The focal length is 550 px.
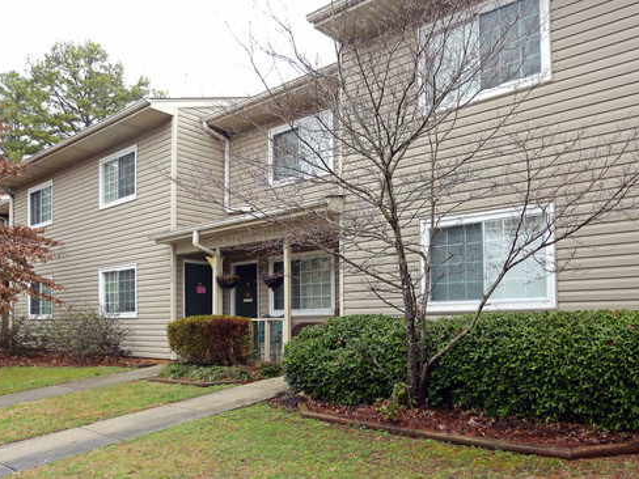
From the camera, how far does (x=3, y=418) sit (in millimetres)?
7478

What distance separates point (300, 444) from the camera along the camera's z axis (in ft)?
17.3

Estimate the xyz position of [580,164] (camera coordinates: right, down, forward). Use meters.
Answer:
(3.24, -0.94, 6.60)

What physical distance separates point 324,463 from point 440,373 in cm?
175

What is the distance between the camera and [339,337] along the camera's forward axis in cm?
697

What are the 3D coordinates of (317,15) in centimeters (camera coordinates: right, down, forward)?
(-2, -334, 816)

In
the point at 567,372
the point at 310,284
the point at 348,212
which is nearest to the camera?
the point at 567,372

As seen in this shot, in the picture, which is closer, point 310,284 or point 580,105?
point 580,105

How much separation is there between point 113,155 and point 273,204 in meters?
9.00

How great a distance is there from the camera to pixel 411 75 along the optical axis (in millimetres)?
6225

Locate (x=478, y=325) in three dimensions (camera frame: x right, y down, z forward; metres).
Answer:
(1.71, 0.92, 5.78)

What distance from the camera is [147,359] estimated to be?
13102 millimetres

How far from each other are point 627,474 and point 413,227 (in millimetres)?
4747

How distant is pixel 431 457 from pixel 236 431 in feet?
7.42

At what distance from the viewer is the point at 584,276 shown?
657cm

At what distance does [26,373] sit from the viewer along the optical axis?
1181 centimetres

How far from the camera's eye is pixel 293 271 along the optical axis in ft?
39.2

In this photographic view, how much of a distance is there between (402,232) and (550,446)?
13.8 feet

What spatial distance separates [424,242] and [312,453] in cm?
389

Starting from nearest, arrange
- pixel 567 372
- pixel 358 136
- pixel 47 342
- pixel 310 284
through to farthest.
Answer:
pixel 567 372
pixel 358 136
pixel 310 284
pixel 47 342

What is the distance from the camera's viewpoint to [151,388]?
904cm

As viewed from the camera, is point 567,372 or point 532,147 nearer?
point 567,372
